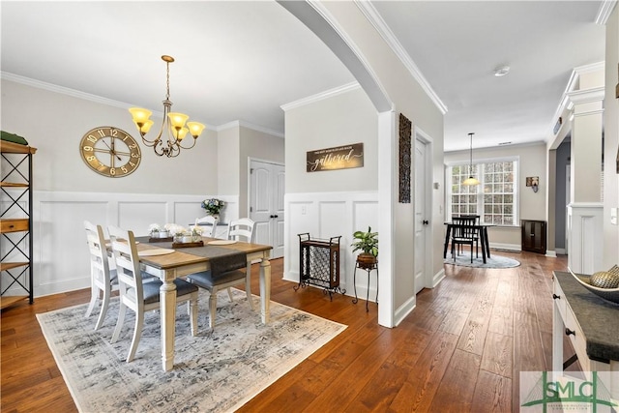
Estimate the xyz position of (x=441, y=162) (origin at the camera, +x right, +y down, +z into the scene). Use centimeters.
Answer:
(205, -69, 410)

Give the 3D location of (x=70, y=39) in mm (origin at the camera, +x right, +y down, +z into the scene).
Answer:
(-2183, -1526, 2414)

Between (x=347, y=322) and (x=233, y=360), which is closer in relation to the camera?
(x=233, y=360)

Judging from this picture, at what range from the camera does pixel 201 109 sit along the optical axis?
167 inches

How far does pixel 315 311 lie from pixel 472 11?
3025 mm

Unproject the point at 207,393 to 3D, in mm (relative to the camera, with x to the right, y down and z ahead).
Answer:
(-621, 1136, 1611)

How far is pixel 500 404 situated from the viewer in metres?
1.52

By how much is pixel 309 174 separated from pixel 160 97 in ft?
7.79

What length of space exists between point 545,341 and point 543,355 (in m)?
0.27

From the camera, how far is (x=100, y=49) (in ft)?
8.46

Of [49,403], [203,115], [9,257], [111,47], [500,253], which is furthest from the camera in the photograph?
[500,253]

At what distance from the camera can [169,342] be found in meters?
1.83

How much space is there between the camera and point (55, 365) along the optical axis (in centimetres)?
189

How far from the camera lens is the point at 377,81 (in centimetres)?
219

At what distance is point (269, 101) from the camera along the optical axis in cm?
386

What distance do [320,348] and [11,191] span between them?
3.98 meters

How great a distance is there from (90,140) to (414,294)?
4.69 metres

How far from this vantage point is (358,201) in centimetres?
328

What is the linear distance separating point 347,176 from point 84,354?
299cm

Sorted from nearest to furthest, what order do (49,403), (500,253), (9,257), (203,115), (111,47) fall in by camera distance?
(49,403) → (111,47) → (9,257) → (203,115) → (500,253)

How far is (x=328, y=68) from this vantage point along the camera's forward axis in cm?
291

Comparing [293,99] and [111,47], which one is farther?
[293,99]

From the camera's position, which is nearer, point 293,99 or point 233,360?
point 233,360
